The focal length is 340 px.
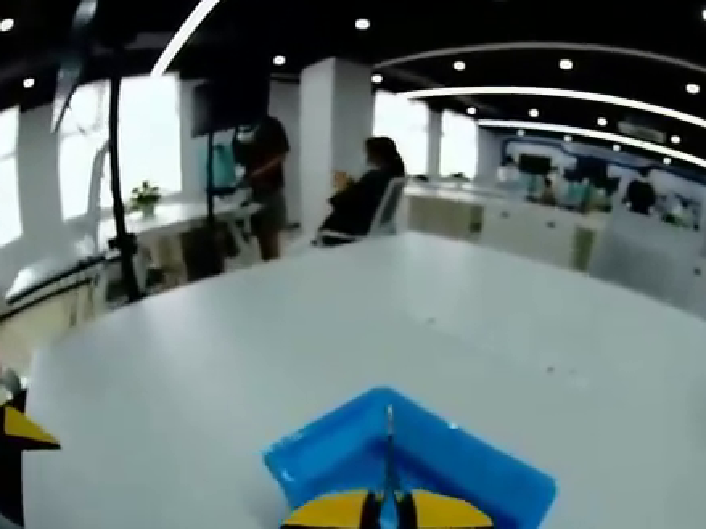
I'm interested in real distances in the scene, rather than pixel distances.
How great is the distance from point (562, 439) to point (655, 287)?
4.212 feet

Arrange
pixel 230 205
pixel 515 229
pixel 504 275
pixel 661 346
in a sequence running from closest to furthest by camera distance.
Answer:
1. pixel 661 346
2. pixel 504 275
3. pixel 230 205
4. pixel 515 229

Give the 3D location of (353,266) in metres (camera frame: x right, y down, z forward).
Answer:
(0.000, 0.004, 0.796)

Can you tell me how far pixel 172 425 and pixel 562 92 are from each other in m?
4.984

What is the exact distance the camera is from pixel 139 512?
0.183 meters

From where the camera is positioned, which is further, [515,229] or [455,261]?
[515,229]

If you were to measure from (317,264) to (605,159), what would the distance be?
5.395m

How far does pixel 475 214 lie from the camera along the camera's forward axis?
3.608 metres

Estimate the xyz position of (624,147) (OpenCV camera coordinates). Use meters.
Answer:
(4.293, -2.190, 4.035)

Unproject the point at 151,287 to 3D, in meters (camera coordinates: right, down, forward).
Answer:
(-1.315, 0.092, 1.949)

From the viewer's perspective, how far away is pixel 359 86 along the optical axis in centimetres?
370.9

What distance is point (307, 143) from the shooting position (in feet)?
12.990

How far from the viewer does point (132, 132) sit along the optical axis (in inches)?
125.97

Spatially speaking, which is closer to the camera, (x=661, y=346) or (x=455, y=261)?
(x=661, y=346)

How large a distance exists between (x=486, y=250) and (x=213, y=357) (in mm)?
848

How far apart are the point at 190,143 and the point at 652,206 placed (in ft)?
20.602

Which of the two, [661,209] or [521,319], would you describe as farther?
[661,209]

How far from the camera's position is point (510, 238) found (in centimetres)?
247.5

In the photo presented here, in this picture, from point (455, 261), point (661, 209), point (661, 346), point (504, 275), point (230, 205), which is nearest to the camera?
point (661, 346)

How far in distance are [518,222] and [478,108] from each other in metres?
4.218

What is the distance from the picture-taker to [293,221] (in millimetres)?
4533

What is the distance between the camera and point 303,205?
429.9cm

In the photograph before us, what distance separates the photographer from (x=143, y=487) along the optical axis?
0.685 feet
